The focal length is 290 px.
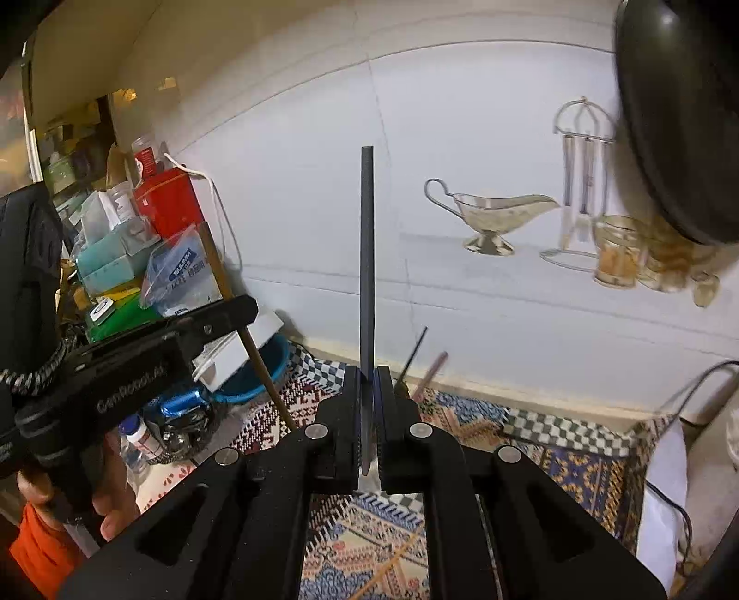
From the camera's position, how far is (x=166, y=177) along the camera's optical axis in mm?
410

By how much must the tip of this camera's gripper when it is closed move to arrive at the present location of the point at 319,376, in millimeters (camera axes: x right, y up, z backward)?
(-79, -97, -385)

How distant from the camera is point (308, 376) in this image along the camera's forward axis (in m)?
0.524

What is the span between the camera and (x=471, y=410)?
37.8cm

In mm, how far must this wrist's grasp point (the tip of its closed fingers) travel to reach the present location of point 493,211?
211

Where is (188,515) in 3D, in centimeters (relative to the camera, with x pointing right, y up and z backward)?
(-4.2, -5.1, -4.5)

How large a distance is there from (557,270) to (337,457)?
276mm

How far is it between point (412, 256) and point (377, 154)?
123mm

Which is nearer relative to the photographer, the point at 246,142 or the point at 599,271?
the point at 599,271

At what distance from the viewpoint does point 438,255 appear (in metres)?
0.305

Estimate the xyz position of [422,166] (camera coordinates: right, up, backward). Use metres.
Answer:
(0.060, 0.136, -0.252)

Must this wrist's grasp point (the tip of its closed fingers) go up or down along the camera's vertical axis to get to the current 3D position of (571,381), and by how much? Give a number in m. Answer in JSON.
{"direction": "down", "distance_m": 0.065}

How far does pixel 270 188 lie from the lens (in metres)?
0.366

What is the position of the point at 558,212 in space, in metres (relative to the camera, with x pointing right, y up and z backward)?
(0.181, 0.085, -0.207)

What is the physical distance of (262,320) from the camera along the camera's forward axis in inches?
17.04

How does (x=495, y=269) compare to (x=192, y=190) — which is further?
(x=192, y=190)

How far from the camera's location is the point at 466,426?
0.367 m

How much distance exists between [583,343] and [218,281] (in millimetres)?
367

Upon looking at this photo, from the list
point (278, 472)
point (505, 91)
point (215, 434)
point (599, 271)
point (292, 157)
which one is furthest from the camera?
point (215, 434)

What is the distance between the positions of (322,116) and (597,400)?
512 mm

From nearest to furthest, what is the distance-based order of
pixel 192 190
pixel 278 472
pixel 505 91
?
pixel 278 472 → pixel 505 91 → pixel 192 190

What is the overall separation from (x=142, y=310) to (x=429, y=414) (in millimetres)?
519

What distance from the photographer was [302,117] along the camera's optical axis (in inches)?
10.84

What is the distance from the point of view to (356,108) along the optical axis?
0.242 meters

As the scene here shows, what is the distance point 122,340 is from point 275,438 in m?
0.363

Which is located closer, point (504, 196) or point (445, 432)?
point (445, 432)

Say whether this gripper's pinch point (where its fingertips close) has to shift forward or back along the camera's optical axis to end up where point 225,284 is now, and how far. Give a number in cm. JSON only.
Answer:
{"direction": "forward", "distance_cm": 2.6}
